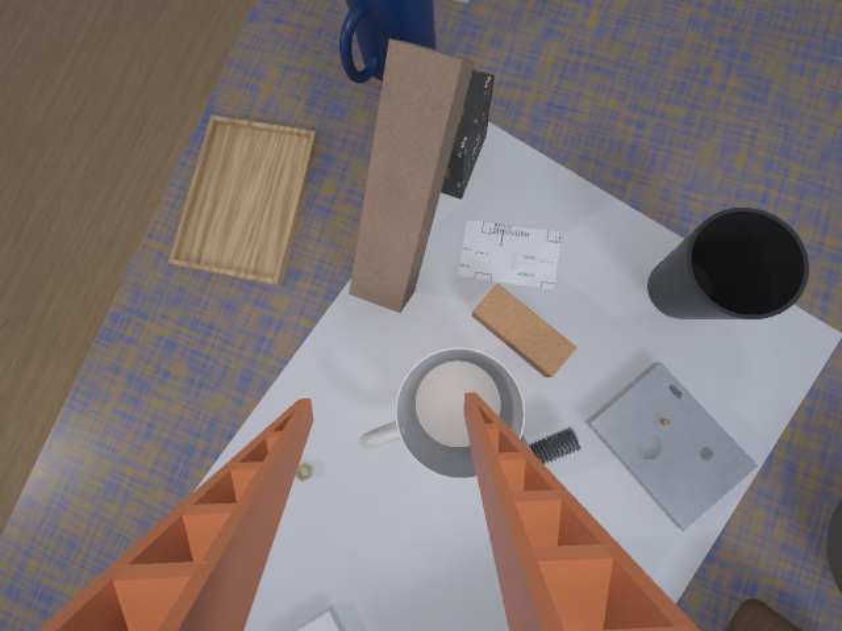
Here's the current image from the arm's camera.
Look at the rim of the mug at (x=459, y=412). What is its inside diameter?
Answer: 0.083 m
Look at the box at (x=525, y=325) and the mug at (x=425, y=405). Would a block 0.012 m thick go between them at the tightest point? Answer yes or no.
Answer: Yes
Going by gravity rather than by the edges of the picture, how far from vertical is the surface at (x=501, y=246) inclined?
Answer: 90°
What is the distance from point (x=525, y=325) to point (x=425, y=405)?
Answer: 0.110 m
